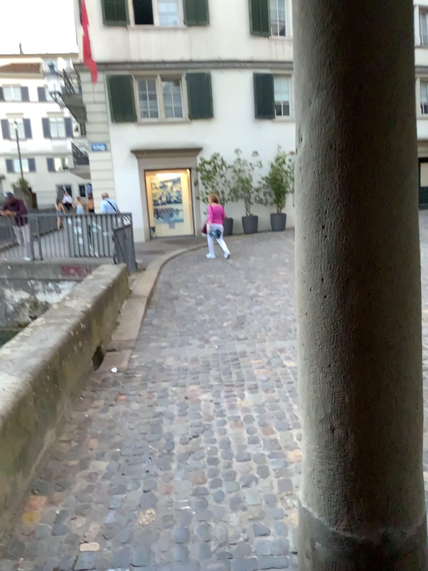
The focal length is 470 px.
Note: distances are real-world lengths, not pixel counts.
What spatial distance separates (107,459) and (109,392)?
1100 mm

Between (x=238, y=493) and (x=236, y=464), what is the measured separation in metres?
0.27

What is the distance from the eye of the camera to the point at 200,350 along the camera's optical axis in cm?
472

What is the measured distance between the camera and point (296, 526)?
176 cm

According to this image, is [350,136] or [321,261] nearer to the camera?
[350,136]

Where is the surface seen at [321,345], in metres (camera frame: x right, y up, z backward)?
(0.33, -0.20, -1.43)

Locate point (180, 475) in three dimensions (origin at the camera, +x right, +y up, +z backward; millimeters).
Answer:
(-179, -1081, -2607)

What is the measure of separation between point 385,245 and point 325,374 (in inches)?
16.8

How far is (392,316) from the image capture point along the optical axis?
4.44 ft

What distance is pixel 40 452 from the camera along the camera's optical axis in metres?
2.82

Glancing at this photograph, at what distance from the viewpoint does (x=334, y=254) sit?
1353 millimetres

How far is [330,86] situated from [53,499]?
2.37 m

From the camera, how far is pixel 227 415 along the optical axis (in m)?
3.31

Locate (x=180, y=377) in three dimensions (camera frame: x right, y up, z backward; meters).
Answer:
(-0.28, -0.86, -4.14)

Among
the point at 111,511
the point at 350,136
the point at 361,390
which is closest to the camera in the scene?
the point at 350,136

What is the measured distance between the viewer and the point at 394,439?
1412 mm

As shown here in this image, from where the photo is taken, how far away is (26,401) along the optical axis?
104 inches

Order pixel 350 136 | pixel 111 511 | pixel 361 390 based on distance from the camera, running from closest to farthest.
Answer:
pixel 350 136 → pixel 361 390 → pixel 111 511

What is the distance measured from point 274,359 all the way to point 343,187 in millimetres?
3134

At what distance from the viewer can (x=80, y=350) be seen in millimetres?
4191

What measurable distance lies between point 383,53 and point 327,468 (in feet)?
3.98

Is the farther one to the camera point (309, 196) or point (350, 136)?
point (309, 196)
